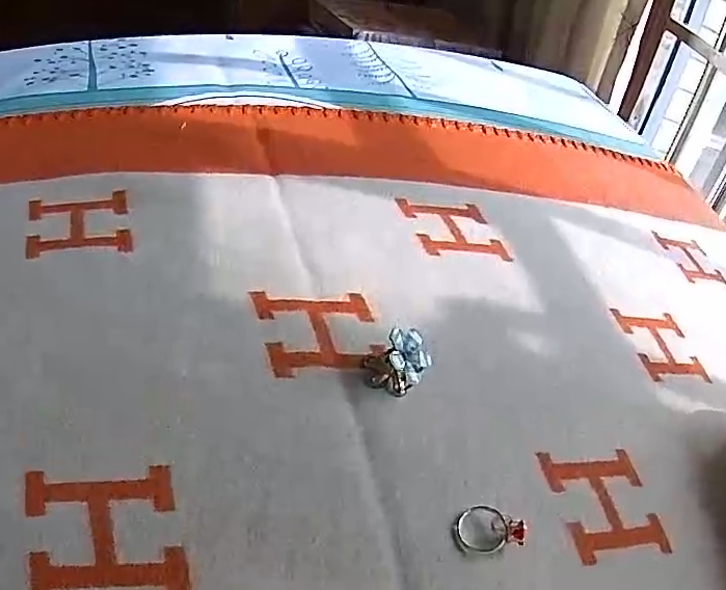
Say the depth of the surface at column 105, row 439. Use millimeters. 183 mm
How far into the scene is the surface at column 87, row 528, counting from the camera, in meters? 0.160 m
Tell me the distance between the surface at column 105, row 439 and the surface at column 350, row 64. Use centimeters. 35.5 cm
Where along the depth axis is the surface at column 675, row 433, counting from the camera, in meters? 0.252 m
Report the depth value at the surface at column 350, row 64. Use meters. 0.455 m
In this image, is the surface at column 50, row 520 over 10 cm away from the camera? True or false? true
